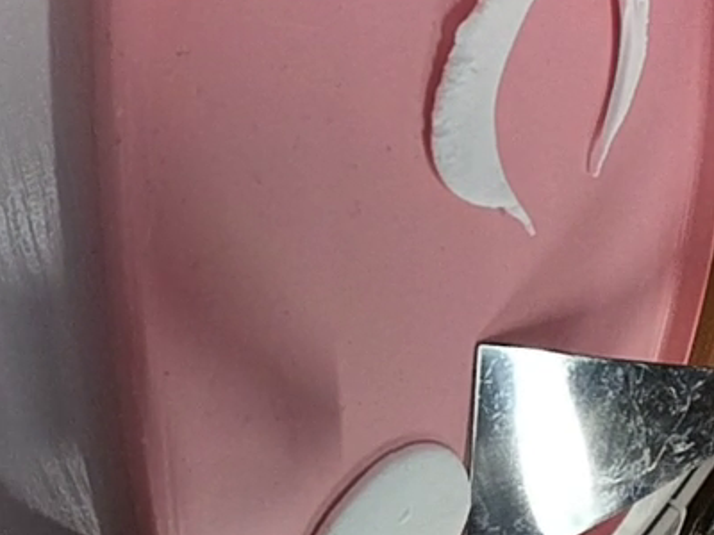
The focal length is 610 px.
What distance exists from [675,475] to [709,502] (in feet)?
0.929

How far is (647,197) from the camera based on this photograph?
7.22 inches

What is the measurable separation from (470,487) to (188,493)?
8.3 cm

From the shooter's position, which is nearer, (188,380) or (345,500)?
(188,380)

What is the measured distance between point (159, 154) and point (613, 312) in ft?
0.520

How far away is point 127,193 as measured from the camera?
0.075m

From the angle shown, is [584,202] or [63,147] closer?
[63,147]

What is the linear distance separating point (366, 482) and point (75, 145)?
9.1 cm

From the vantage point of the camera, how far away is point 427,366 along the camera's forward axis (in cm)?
12.8

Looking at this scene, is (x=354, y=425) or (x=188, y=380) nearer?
(x=188, y=380)

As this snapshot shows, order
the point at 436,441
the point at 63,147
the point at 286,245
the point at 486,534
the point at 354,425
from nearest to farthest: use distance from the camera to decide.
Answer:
the point at 63,147, the point at 286,245, the point at 354,425, the point at 436,441, the point at 486,534

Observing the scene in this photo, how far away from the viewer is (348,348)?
110mm

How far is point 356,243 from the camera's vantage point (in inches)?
4.12

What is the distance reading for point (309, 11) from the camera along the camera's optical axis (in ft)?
0.282

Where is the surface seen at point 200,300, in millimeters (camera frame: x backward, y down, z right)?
(-87, 5, -23)

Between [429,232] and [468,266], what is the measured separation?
1.6cm

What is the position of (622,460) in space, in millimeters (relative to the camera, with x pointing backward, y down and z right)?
(-165, 57, 80)

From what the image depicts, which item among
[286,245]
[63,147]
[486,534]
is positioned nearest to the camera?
[63,147]

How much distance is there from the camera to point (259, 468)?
10.4 cm

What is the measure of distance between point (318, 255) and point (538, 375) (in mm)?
75

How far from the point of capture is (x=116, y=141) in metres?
0.072

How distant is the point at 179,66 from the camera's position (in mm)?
75

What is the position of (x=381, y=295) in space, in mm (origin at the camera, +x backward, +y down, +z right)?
(-112, 5, 4)
